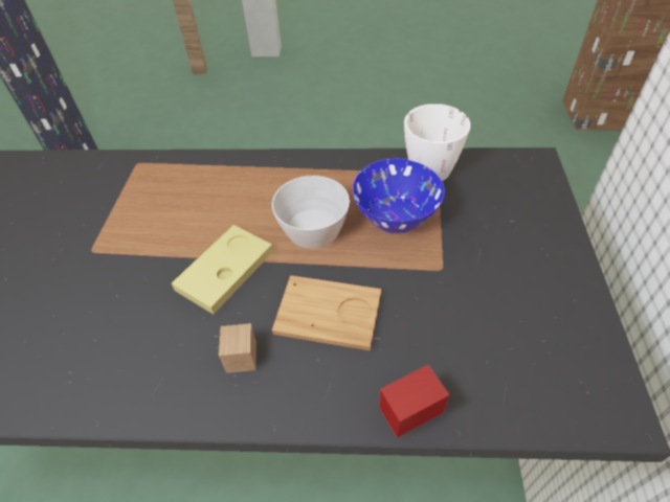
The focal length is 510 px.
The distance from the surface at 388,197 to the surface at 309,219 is 131 millimetres.
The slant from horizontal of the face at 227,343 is 0°.
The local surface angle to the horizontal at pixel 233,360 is 90°.
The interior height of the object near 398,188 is 53 millimetres.
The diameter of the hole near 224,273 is 22 millimetres.
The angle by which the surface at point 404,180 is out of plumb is 29°.
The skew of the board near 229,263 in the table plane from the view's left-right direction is 56°.
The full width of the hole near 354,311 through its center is 44 millimetres.
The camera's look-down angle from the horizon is 50°.
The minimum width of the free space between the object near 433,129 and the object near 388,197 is 12 millimetres.
